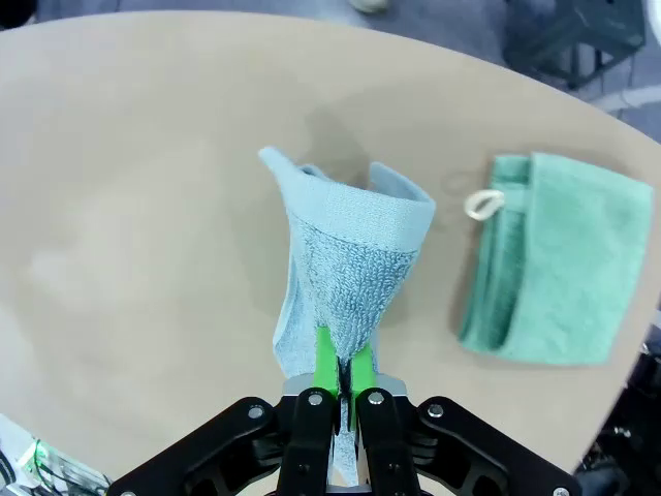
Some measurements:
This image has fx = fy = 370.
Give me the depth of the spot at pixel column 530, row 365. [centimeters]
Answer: About 33.3 centimeters.
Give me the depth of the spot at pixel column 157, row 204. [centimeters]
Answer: About 32.2 centimeters.
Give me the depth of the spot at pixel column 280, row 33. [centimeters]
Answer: About 28.5 centimeters.
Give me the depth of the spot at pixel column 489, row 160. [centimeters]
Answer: About 29.7 centimeters.
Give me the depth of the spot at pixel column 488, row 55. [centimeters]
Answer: About 104.6 centimeters.
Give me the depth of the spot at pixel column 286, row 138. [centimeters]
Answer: About 30.4 centimeters.
